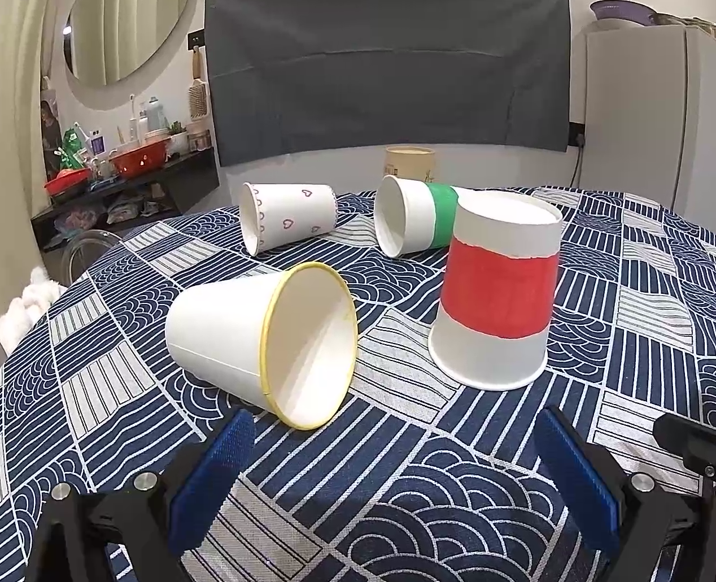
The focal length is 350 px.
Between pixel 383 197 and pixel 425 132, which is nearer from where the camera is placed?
pixel 383 197

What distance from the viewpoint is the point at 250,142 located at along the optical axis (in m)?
0.994

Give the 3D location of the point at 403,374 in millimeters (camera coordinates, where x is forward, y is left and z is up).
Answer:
(188, -25, -46)

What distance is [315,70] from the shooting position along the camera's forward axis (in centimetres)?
88.1

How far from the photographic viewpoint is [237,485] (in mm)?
133

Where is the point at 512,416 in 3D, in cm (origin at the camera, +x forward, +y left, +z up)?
(15.4, -7.7, -6.2)

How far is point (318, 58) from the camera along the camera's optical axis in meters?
0.862

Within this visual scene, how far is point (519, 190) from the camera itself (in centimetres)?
49.6

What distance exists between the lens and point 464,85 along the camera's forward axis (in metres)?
0.896

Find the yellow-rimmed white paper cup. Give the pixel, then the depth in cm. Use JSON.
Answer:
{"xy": [264, 344], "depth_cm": 12.4}

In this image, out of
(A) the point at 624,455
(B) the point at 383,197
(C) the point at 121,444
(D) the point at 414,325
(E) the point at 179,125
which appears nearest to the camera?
(A) the point at 624,455

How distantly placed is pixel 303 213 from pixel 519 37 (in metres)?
1.026

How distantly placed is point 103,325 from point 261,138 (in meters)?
0.892

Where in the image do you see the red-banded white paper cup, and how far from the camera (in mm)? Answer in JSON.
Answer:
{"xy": [498, 294], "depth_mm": 151}

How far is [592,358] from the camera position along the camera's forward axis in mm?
180

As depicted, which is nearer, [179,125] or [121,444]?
[121,444]

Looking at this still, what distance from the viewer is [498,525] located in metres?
0.106

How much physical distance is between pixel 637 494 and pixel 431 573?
0.082 m

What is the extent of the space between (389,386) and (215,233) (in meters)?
0.339
